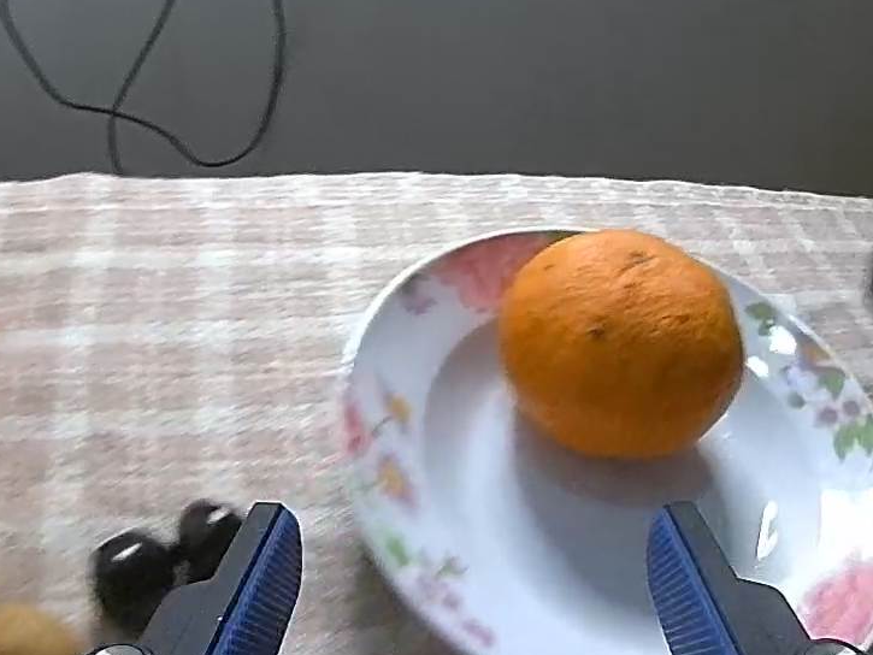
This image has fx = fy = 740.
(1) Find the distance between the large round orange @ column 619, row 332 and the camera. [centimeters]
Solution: Looks like 19.6 centimeters.
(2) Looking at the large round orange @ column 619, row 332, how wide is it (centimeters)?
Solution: It's about 7.0 centimeters across.
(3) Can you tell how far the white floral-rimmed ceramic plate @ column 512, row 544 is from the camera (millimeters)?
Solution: I'd estimate 202 millimeters.
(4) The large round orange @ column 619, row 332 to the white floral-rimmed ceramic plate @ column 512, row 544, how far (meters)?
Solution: roughly 0.066 meters
